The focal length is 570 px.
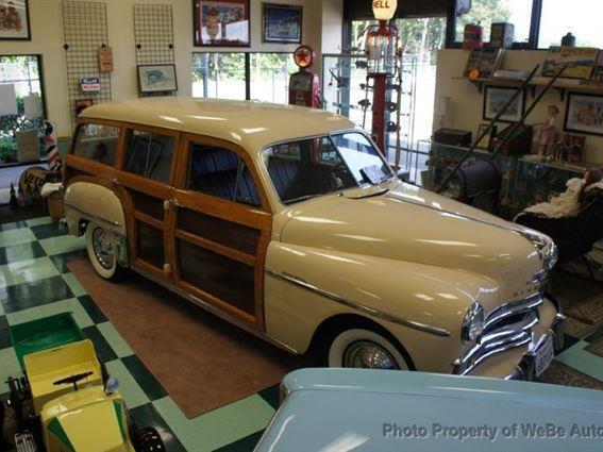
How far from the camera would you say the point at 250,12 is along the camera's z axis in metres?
8.60

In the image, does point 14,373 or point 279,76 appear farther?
point 279,76

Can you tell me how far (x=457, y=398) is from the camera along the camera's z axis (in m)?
1.64

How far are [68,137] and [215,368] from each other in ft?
16.0

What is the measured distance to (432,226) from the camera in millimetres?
3367

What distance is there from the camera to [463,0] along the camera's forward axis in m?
7.25

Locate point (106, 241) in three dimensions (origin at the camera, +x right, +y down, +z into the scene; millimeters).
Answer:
(-1756, 144, 5101)

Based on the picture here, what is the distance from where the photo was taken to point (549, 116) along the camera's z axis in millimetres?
6288

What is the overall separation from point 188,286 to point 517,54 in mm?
4717

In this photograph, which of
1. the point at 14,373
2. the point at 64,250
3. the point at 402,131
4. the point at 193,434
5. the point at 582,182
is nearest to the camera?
the point at 193,434

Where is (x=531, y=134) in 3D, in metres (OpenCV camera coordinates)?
(2.57, -1.02, 6.44)

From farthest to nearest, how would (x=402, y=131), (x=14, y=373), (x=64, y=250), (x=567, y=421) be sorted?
(x=402, y=131), (x=64, y=250), (x=14, y=373), (x=567, y=421)

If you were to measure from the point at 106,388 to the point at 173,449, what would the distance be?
71 centimetres

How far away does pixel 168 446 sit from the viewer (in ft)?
10.0

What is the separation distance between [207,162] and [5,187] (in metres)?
4.99

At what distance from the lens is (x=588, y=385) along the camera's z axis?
3643 millimetres

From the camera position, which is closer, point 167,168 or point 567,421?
point 567,421

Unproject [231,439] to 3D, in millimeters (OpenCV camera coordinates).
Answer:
(-384, 1169, 3109)

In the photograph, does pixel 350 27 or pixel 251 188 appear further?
pixel 350 27

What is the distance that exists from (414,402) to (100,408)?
4.82ft

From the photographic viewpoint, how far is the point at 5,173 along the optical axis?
25.7 feet

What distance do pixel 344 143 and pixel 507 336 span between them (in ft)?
5.78

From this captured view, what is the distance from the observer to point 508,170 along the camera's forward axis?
21.1 feet
